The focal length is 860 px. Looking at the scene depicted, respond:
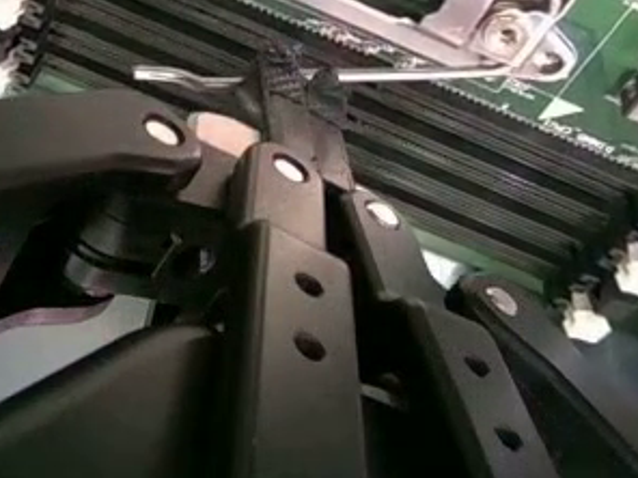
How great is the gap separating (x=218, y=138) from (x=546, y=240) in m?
0.11

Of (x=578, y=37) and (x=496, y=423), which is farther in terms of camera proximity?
(x=578, y=37)

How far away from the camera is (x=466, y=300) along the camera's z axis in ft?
0.40

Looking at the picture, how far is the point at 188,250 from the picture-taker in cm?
11.1

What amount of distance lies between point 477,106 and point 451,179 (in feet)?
0.07

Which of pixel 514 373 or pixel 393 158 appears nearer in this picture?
pixel 514 373

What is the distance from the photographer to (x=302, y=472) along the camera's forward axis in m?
0.07

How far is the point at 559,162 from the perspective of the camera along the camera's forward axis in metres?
0.19

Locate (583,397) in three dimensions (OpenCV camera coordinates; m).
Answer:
(0.032, 0.019, 0.112)

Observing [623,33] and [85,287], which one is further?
[623,33]

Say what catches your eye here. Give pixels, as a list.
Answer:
- thin locking lever (184, 80)

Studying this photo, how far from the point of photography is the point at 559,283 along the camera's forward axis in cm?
21.1

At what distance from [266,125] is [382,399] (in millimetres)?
56

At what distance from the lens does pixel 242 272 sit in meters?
0.09

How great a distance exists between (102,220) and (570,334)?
13.4cm

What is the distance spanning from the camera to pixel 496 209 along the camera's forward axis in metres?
0.20

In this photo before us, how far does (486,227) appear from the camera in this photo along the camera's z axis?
0.21 m

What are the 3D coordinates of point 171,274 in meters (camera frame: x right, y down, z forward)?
(-0.019, 0.005, 0.111)
